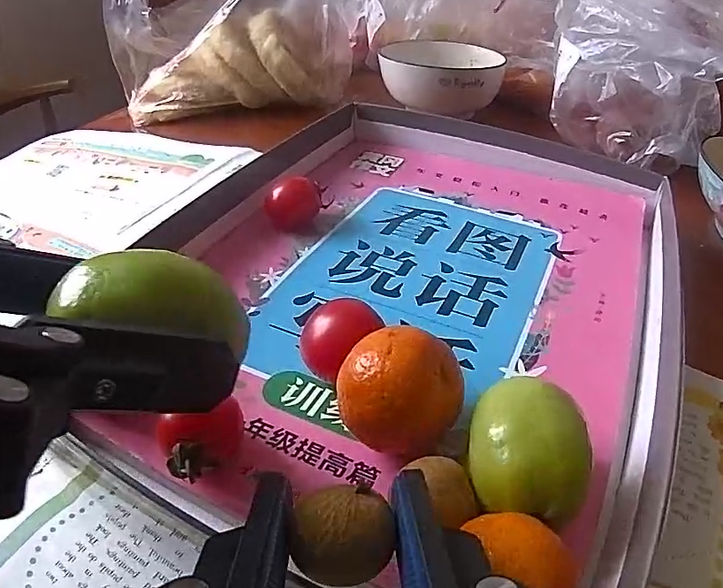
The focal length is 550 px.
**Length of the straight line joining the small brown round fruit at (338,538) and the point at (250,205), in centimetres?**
In the real scene, the small brown round fruit at (338,538) and the point at (250,205) are separated by 23.1 centimetres, point to point.

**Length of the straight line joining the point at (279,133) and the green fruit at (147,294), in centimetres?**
In the real scene, the point at (279,133) and the green fruit at (147,294) are separated by 34.7 centimetres, point to point.

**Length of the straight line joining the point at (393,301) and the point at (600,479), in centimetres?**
In the real scene, the point at (393,301) and the point at (600,479) are separated by 11.8 centimetres, point to point.

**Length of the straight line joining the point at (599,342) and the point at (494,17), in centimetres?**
In the real scene, the point at (599,342) and the point at (494,17) are separated by 38.4 centimetres, point to point.

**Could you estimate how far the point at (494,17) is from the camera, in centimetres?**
The point at (494,17) sits 47.1 centimetres from the camera.

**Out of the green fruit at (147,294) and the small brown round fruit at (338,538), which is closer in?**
When the green fruit at (147,294) and the small brown round fruit at (338,538) are compared by distance to the camera, the closer is the small brown round fruit.

